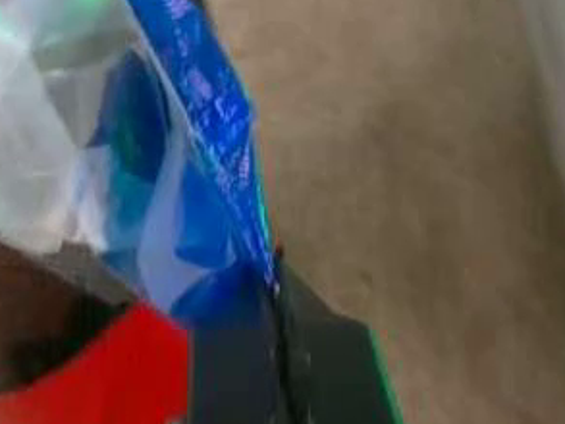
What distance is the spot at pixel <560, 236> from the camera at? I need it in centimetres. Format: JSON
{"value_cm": 39.1}

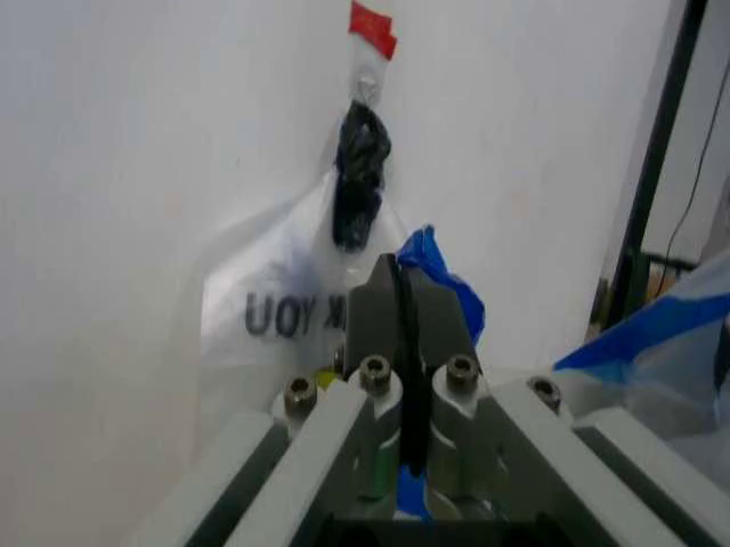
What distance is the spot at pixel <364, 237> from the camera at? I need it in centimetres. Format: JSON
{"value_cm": 42.7}

